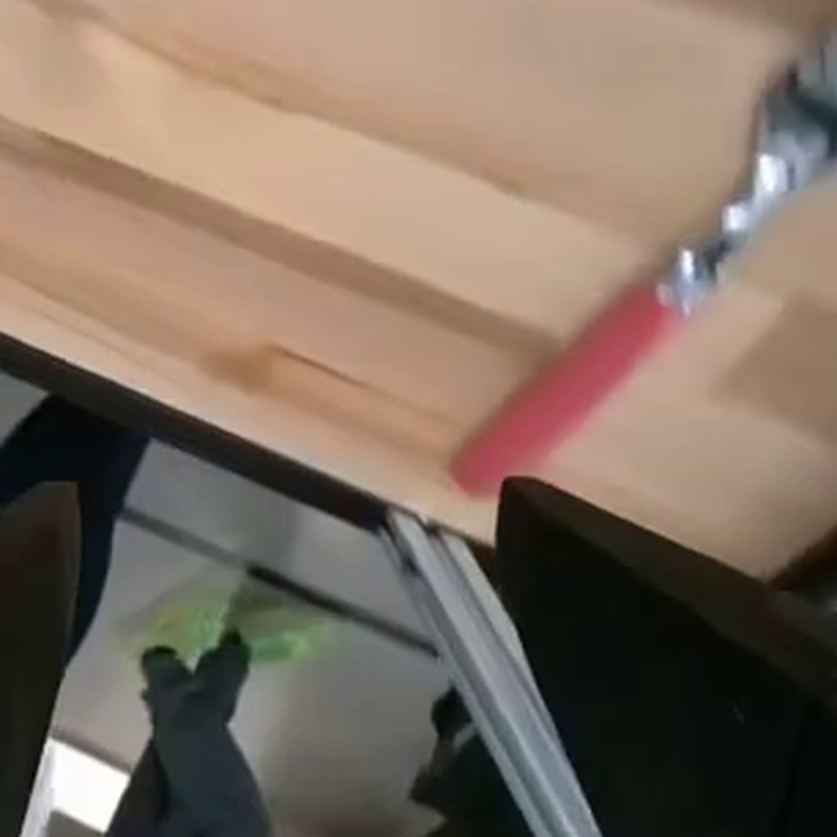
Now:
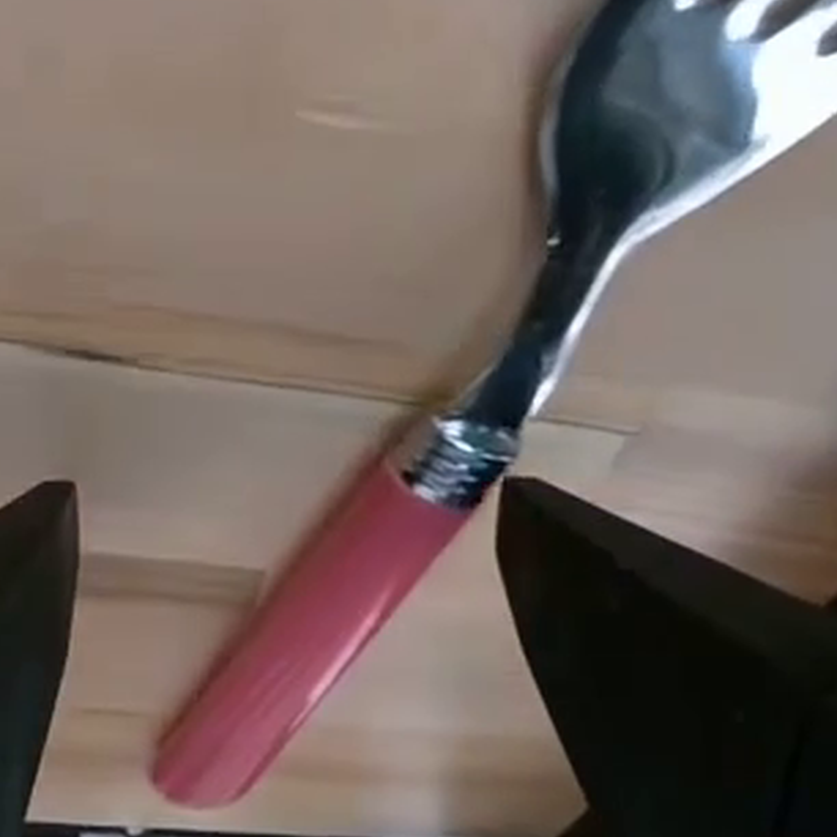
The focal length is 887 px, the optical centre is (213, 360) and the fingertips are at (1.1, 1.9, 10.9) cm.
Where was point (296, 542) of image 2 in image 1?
[584, 322]
